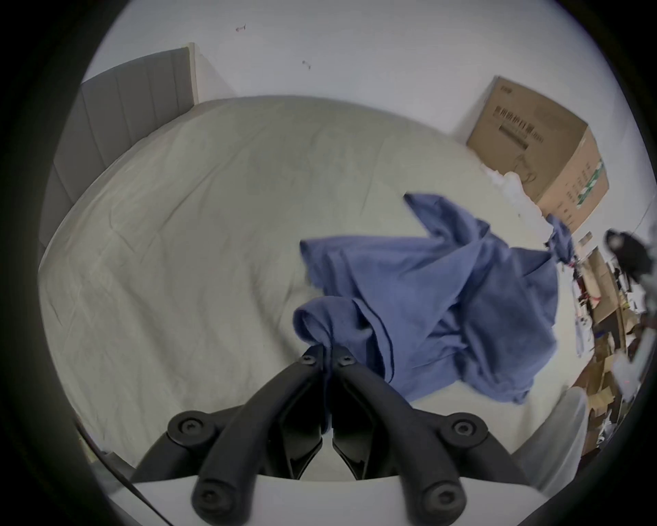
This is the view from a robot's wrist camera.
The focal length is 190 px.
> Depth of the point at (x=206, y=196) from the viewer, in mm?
Its depth is about 237 mm.
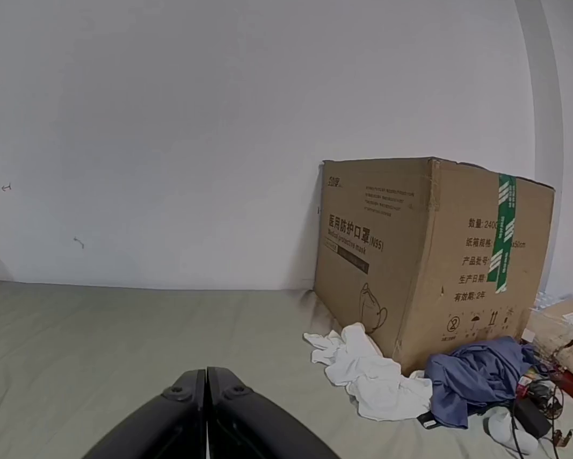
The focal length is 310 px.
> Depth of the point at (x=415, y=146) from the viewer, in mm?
Its depth is about 1230 mm.
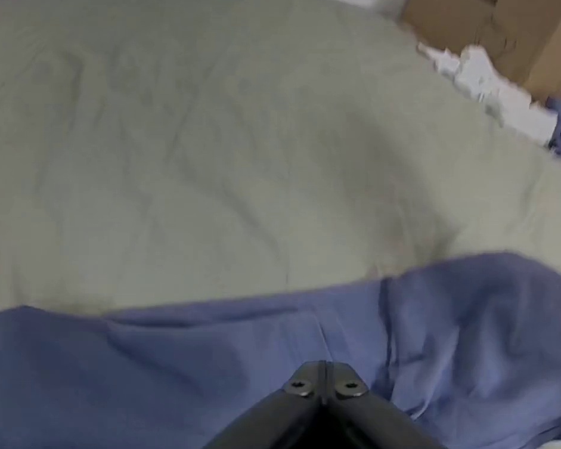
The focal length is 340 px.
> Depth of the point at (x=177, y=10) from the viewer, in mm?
Its depth is about 565 mm.
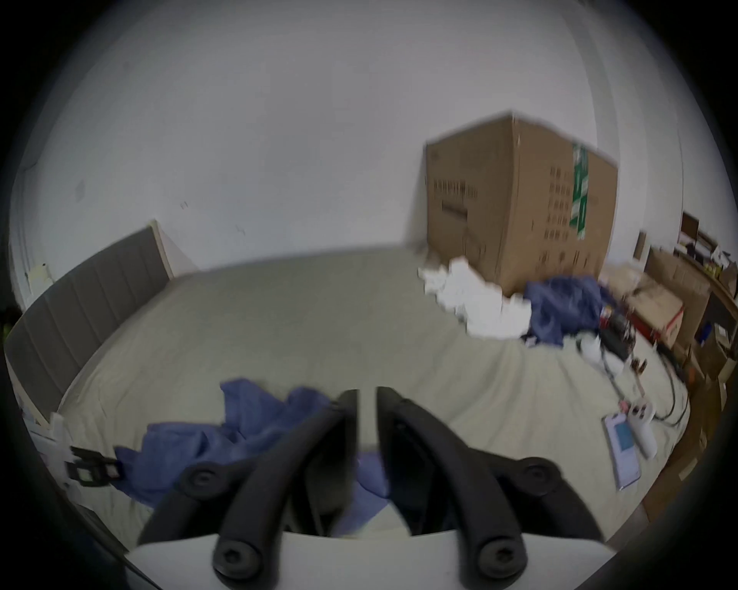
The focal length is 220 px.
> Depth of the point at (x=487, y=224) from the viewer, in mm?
Its depth is about 496 mm.
